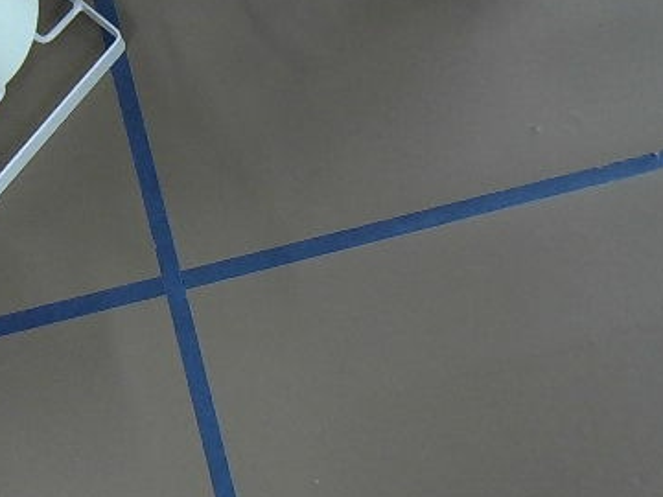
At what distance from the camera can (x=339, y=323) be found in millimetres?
435

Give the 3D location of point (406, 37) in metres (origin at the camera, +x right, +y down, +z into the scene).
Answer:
(0.040, -0.112, 0.459)

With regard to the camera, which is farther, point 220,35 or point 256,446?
point 220,35

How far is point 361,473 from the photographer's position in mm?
424

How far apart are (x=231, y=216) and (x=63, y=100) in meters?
0.10

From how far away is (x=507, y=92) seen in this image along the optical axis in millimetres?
458

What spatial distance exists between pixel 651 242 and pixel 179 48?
0.27 meters

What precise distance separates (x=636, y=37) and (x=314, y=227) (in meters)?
0.21

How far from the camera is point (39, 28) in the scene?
0.45 metres

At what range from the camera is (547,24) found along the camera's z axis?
0.47 m

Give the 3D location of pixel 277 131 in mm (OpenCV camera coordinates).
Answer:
(-28, -61, 448)

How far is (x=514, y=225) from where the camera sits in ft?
1.47

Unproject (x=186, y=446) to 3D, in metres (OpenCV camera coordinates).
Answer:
(-0.071, 0.097, 0.421)

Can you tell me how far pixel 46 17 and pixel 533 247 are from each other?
0.28 metres

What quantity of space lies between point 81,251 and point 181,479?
12.3 cm

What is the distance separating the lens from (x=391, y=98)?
45.4cm

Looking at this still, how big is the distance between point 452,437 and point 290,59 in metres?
0.21

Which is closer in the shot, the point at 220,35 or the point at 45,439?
the point at 45,439

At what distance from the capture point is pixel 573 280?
44.5cm

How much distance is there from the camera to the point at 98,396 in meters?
0.42
